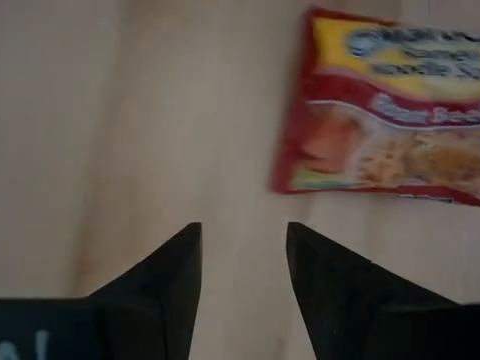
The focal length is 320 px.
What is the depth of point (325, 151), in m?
0.20
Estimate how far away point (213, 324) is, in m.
0.20
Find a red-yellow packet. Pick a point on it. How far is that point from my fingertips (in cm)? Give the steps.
Where the fingertips would meet: at (249, 239), depth ≈ 11.0 cm
Red-yellow packet: at (409, 119), depth ≈ 18.1 cm
Forward = object depth - fingertip depth = 18.1 - 11.0 = 7.1 cm
Right of the fingertips ≈ 9.7 cm
Down from the fingertips ≈ -5.5 cm
Total distance = √(forward² + right² + down²) = √(7.1² + 9.7² + (-5.5)²) = 13.2 cm
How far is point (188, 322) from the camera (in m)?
0.08
